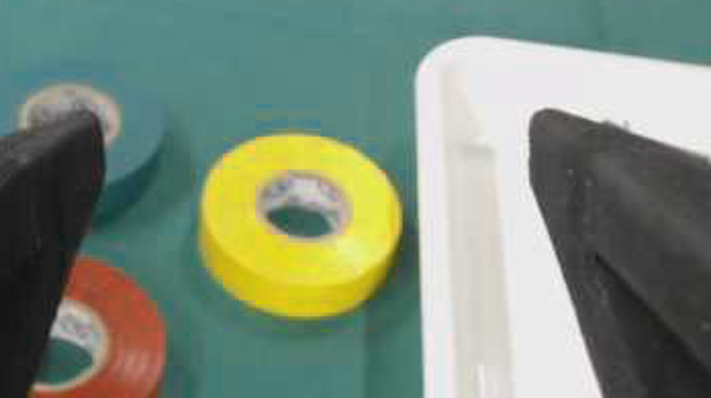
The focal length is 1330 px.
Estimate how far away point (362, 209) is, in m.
0.479
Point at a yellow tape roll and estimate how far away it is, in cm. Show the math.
Location: (293, 274)
Edges: (201, 226), (399, 226)
Span in pixels = 399 - 201 = 198 px
Actual span ≈ 7.0 cm
Depth = focal length × actual span / span in pixels = 1330 × 7.0 / 198 = 47.0 cm
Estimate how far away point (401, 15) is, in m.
0.593
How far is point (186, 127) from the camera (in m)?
0.520
